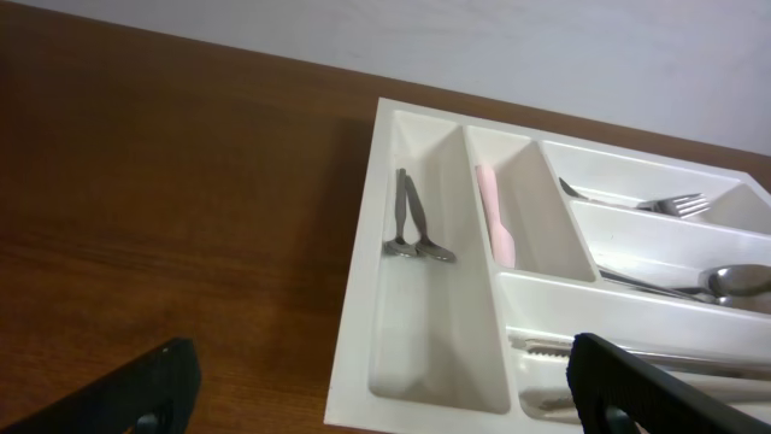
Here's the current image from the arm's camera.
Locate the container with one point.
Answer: (351, 315)
